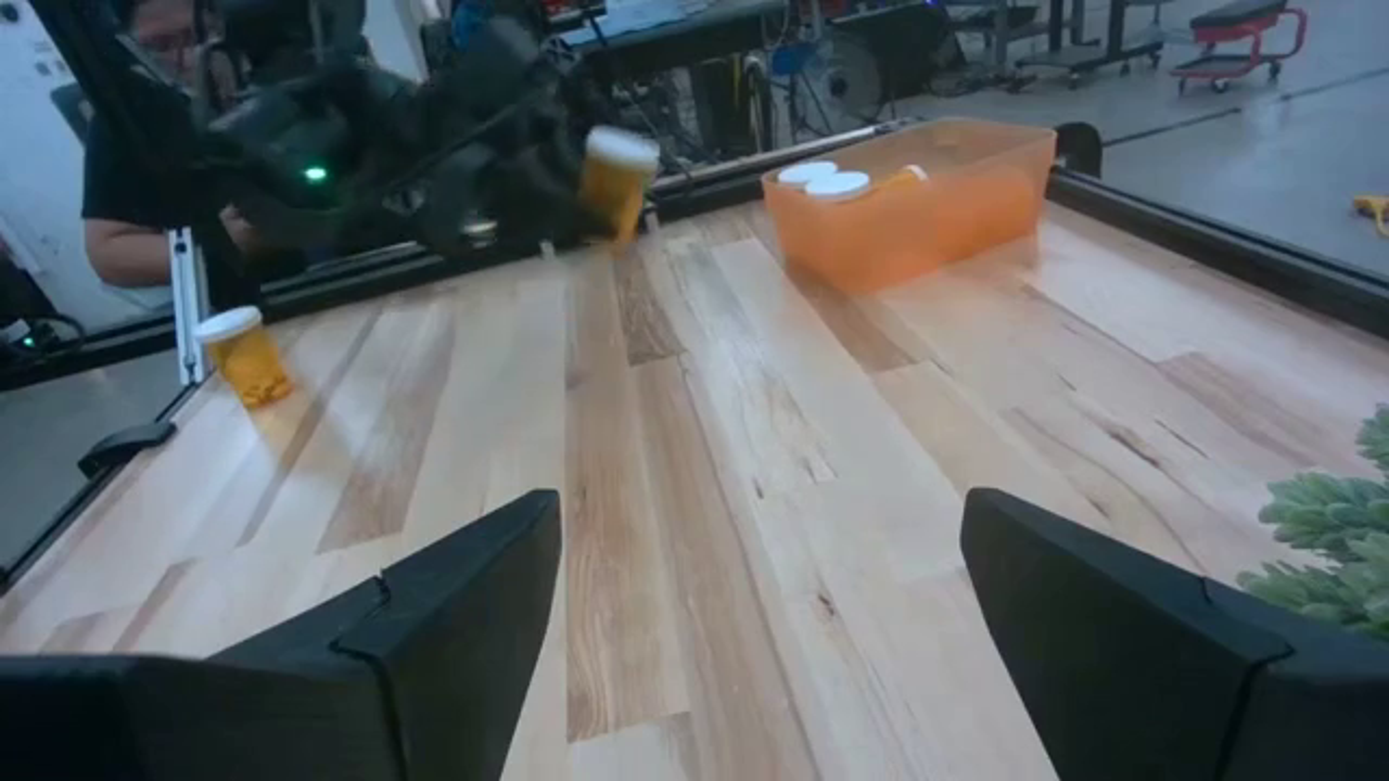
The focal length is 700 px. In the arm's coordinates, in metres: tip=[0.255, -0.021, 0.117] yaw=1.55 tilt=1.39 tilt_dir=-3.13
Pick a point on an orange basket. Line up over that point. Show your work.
Orange basket: at (919, 224)
Spot straight below the gripper: below the picture
Offset right in the picture ≈ 0.128 m
Offset up in the picture ≈ 0.389 m
Picture right, in the arm's axes = (cos(yaw), sin(yaw)) = (cos(1.55), sin(1.55)) = (0.021, 1.000)
Picture up, in the arm's axes = (-sin(yaw), cos(yaw)) = (-1.000, 0.021)
Move = offset right × picture right + offset up × picture up = 0.128 × (0.021, 1.000) + 0.389 × (-1.000, 0.021) = (-0.386, 0.136) m
Goal = tip + move = (0.255, -0.021) + (-0.386, 0.136) = (-0.131, 0.115) m
Distance to move = √((-0.386)² + 0.136²) = 0.409 m
Already lined up (within 0.02 m)? 0.409 ≥ 0.02, so no
